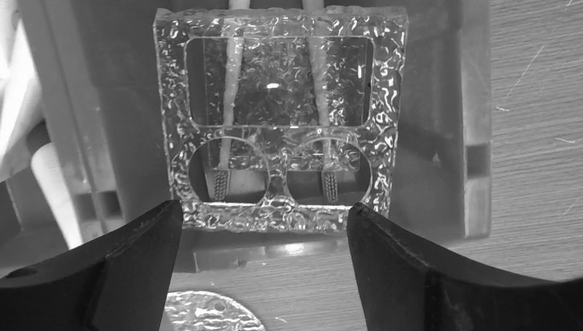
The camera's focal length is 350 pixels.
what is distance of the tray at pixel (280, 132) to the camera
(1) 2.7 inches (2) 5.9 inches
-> 2
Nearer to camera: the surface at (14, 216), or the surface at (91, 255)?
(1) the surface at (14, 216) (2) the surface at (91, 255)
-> 2
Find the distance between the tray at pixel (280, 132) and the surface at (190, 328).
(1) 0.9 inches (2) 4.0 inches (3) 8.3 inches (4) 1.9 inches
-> 3
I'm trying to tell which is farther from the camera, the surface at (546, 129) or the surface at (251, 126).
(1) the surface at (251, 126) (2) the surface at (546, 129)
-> 2
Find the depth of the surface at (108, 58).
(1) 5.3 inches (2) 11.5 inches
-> 1
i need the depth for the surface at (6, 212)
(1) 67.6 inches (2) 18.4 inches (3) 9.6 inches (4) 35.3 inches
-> 3
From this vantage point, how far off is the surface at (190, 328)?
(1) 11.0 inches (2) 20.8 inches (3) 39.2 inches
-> 1
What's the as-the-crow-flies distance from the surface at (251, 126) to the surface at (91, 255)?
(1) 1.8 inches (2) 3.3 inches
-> 2
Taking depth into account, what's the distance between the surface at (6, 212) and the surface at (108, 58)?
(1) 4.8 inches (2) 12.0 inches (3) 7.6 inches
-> 3
